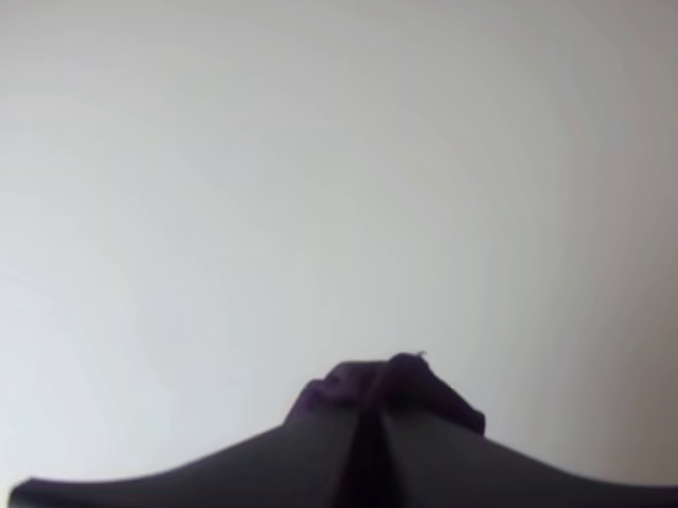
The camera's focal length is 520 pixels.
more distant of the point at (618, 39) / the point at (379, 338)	point at (618, 39)
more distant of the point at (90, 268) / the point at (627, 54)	point at (627, 54)
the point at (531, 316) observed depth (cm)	65.0
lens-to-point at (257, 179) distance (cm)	61.7
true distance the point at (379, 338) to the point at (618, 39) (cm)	62.9
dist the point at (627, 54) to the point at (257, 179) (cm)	63.2
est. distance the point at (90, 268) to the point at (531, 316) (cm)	56.4
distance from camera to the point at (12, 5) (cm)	58.7
